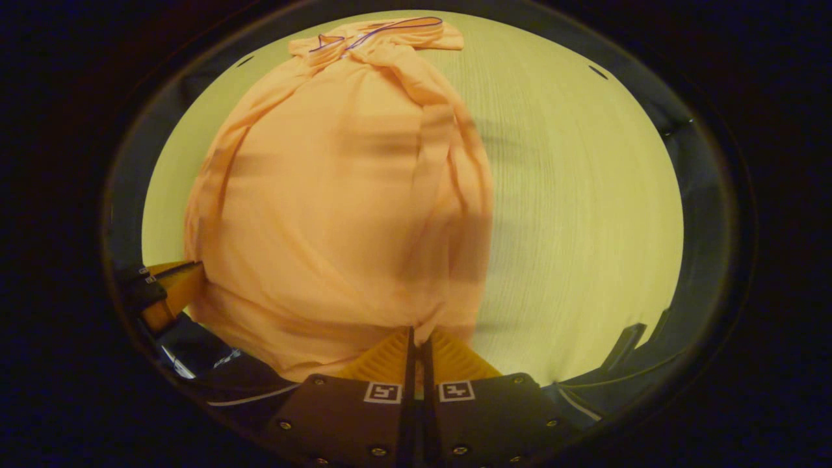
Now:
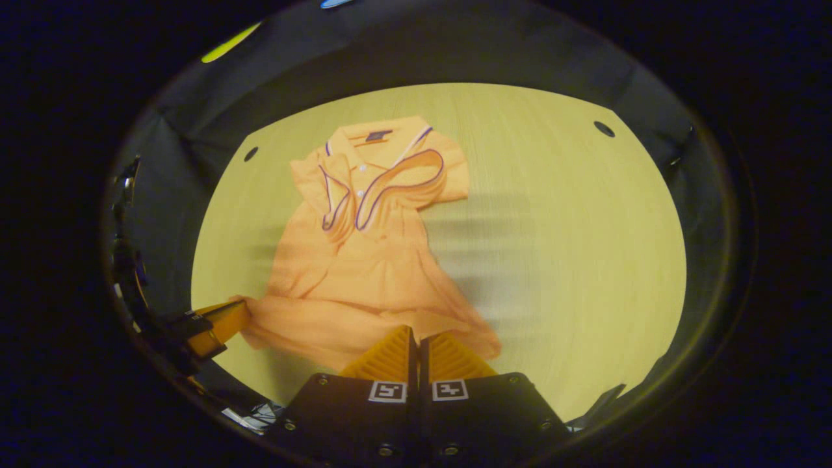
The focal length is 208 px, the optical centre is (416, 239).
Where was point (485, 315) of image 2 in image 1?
[481, 121]
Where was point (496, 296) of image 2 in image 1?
[494, 108]
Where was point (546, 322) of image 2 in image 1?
[558, 154]
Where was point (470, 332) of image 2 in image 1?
[465, 128]
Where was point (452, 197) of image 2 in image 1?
[445, 47]
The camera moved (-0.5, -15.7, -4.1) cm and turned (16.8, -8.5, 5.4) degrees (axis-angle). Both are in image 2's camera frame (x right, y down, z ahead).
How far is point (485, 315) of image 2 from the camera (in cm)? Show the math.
Same point in image 1: (481, 121)
Lens distortion: too large to triangulate
Estimated depth ≈ 19.3 cm
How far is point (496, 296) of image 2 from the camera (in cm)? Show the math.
Same point in image 1: (494, 108)
Lens distortion: too large to triangulate
Estimated depth ≈ 19.9 cm
